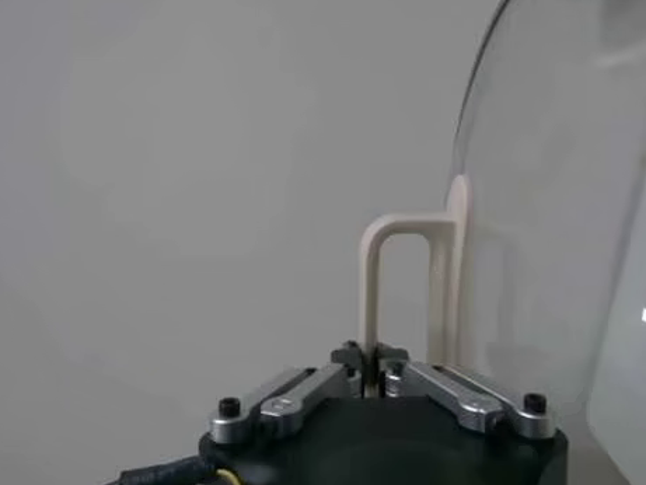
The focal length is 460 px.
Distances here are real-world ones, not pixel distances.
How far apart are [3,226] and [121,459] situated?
0.375 metres

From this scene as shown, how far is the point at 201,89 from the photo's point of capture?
0.571 metres

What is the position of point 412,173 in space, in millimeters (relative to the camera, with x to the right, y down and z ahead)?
(112, -86, 567)

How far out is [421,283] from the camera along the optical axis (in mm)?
590

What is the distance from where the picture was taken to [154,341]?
2.134 feet

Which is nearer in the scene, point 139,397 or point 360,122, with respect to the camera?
point 360,122

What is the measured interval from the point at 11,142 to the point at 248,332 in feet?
1.282

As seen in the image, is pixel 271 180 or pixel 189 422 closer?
pixel 271 180

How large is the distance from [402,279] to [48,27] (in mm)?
535

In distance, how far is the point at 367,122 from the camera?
562mm

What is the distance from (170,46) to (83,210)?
24.1cm

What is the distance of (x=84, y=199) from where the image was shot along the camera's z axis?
2.017 feet

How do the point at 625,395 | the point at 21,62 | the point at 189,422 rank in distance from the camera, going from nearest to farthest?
the point at 625,395
the point at 21,62
the point at 189,422

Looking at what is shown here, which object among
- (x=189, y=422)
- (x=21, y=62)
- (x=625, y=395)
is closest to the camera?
(x=625, y=395)

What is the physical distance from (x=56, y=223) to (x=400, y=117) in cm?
47.1

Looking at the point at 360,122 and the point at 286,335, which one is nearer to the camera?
the point at 360,122

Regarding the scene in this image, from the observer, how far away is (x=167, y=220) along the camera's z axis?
612 millimetres

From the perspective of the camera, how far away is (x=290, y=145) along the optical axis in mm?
574

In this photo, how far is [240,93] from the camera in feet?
1.864

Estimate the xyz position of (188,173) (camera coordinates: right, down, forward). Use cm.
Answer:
(-17.1, -8.8, 59.5)

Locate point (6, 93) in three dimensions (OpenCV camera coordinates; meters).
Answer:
(-0.397, -0.187, 0.592)

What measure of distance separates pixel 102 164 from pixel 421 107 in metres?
0.409

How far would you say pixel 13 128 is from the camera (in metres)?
0.601
